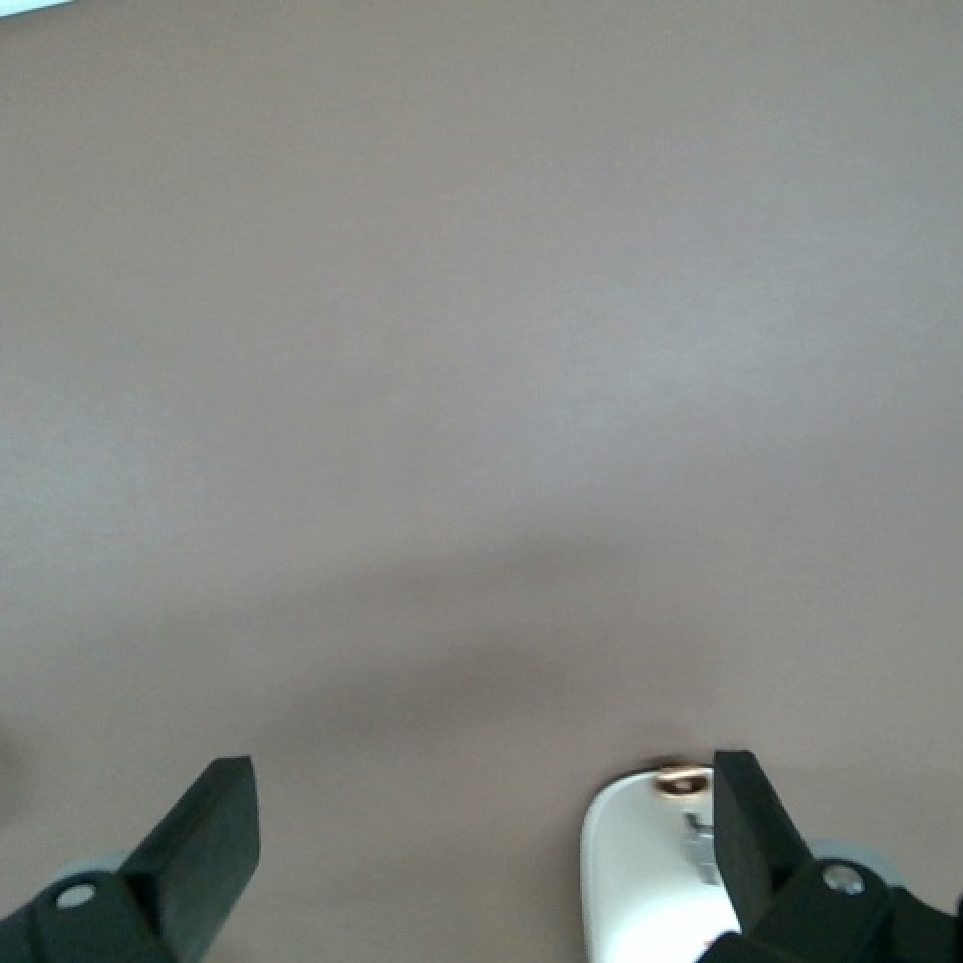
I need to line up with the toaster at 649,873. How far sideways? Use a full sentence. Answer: In the left-right direction, the toaster at 649,873 is displaced from the claw by 7.6 centimetres to the right.
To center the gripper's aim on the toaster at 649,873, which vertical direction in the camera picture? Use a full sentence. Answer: Aiming the end effector at the toaster at 649,873 requires, in the camera image, a move down.
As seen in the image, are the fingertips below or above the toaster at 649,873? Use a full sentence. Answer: In the image, the fingertips are above the toaster at 649,873.
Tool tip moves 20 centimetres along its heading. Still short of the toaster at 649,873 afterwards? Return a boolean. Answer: true
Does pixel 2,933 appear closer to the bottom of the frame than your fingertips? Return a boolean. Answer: True.
